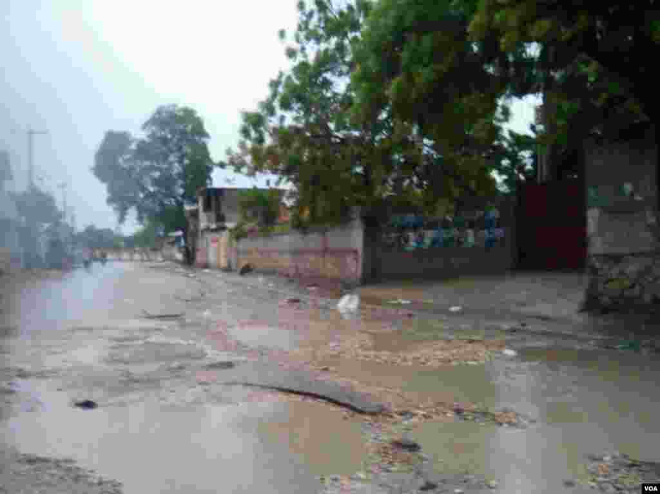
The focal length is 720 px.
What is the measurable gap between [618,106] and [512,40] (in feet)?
8.38

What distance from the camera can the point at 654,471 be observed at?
459cm

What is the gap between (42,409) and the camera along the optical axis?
236 inches

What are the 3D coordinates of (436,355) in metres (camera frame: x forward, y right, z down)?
(9.01, 1.33, 1.36)

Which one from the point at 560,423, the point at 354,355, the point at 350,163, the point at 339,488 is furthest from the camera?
the point at 350,163

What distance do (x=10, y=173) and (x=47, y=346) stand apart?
24744 mm

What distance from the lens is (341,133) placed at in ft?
67.7

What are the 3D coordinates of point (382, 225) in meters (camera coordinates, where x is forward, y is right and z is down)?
(21.05, 1.54, -0.62)

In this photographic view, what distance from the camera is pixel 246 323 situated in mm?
12688

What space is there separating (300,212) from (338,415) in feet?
57.3

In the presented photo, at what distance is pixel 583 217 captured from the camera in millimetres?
19016

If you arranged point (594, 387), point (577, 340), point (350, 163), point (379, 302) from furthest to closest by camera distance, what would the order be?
point (350, 163), point (379, 302), point (577, 340), point (594, 387)

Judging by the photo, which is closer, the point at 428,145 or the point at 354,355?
the point at 354,355

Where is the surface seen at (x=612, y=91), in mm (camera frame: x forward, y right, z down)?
(10336, 4076, -2240)

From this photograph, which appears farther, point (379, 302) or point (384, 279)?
point (384, 279)

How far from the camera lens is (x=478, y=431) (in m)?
5.48

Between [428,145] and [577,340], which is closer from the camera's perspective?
[577,340]

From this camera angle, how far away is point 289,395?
6520 mm

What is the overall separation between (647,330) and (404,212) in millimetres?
10697

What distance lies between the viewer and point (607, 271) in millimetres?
12148

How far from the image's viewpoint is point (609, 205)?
1214 cm

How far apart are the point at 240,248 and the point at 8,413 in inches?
1398

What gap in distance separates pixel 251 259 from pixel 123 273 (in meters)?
6.61
